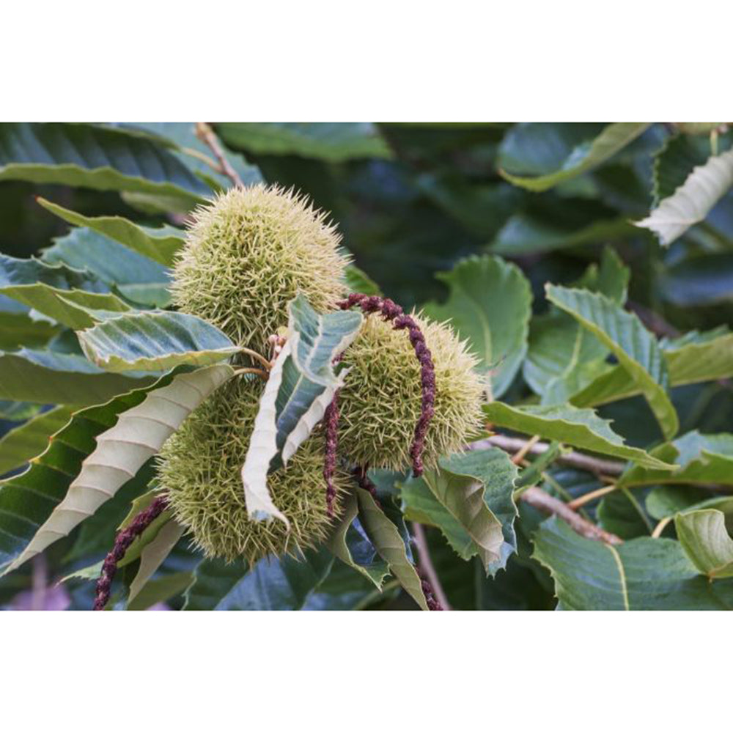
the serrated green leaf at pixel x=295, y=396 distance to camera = 428 mm
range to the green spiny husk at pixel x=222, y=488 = 446 mm
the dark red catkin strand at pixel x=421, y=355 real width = 4 mm
